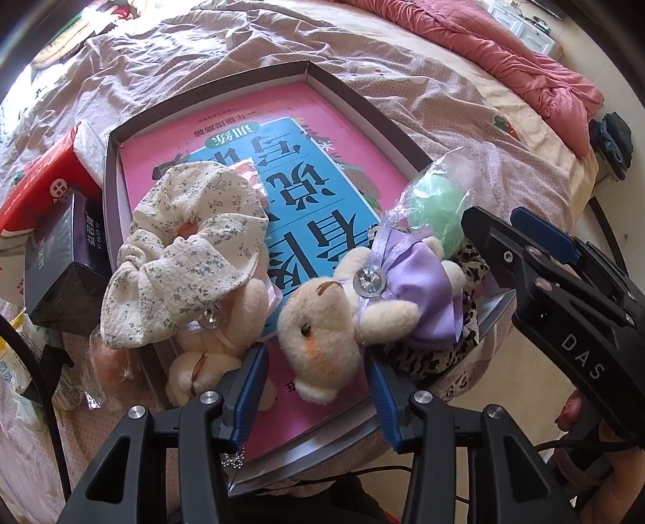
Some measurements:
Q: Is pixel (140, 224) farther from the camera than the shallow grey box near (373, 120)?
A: No
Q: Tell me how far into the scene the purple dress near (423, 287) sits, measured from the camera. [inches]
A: 4.1 in
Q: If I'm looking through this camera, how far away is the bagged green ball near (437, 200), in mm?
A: 141 mm
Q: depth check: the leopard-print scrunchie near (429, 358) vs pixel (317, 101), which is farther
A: Pixel (317, 101)
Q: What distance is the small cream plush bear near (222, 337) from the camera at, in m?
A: 0.111 m
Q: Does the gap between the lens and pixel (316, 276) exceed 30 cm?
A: No
